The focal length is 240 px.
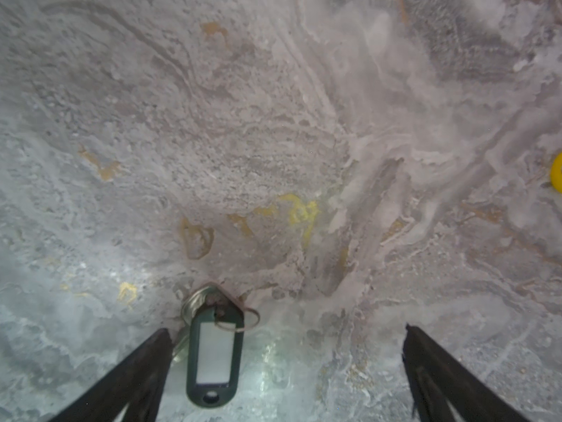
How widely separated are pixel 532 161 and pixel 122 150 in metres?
0.188

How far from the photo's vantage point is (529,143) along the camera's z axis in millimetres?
114

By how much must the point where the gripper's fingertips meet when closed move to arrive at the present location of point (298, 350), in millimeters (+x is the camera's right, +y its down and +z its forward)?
(7, 13, 18)

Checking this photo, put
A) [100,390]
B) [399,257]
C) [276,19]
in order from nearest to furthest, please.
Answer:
[100,390]
[276,19]
[399,257]

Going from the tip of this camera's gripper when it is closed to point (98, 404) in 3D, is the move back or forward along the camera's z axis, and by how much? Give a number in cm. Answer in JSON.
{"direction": "back", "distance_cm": 2.9}

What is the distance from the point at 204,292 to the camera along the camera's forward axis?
10.2cm

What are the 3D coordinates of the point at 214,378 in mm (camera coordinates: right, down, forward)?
(-29, 70, 107)

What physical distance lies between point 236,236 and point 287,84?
0.202 ft

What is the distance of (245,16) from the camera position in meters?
0.088

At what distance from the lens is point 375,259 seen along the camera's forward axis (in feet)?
0.366

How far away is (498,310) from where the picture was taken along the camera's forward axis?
0.127 m

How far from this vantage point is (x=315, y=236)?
0.347 ft

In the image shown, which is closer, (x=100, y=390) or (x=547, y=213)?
(x=100, y=390)

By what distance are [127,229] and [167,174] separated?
0.084 ft

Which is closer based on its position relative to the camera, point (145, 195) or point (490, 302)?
point (145, 195)

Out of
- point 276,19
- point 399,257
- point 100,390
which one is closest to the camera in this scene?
point 100,390

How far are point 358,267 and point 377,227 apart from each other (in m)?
0.020

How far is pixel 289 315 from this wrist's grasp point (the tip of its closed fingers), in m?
0.015

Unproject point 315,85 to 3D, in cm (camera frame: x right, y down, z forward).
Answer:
(1.4, -4.8, 9.6)

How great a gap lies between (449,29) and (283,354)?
15.5cm

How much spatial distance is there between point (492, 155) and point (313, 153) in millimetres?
89

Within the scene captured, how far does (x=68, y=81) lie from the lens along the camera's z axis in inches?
3.30

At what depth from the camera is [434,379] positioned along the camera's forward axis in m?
0.071

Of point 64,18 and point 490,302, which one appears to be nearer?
point 64,18

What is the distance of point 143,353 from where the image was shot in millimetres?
85

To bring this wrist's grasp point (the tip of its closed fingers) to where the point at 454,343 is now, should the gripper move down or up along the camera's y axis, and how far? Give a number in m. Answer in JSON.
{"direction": "down", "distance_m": 0.018}

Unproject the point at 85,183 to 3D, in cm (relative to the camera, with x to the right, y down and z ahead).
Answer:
(-7.3, -1.0, 9.0)
